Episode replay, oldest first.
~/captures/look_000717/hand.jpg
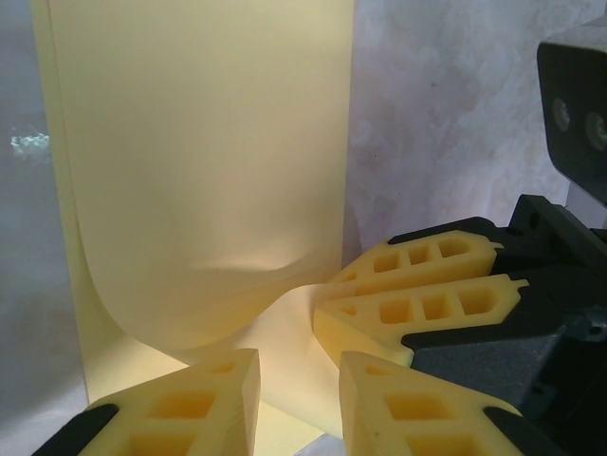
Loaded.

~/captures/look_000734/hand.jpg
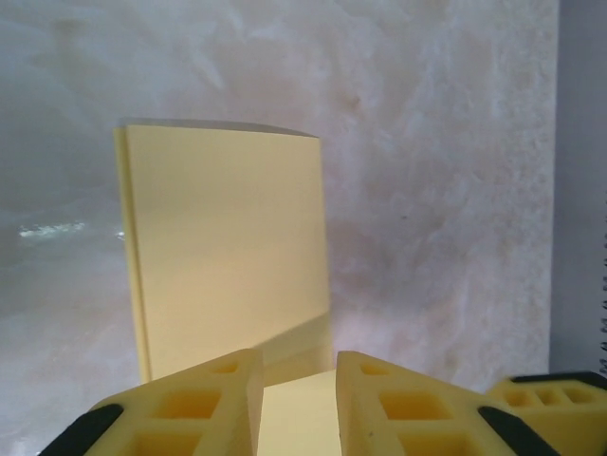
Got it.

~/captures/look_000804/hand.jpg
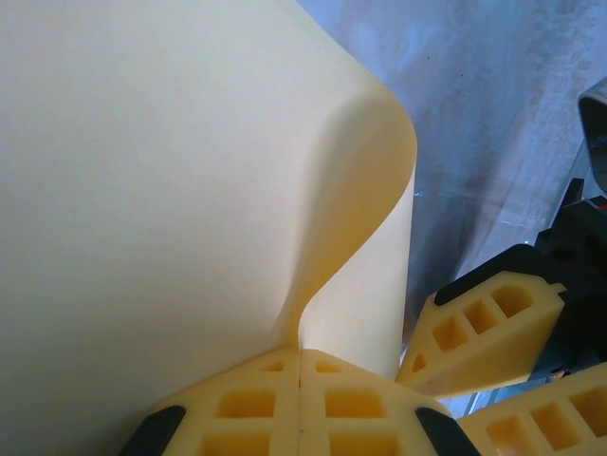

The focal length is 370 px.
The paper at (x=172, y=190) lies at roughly 0.06 metres from the camera.
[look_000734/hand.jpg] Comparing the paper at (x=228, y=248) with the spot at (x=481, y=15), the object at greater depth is the spot at (x=481, y=15).
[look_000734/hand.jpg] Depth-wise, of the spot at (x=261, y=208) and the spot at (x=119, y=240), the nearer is the spot at (x=119, y=240).
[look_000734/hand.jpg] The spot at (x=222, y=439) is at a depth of 0.05 metres.
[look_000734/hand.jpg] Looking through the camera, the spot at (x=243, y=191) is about 0.16 metres away.
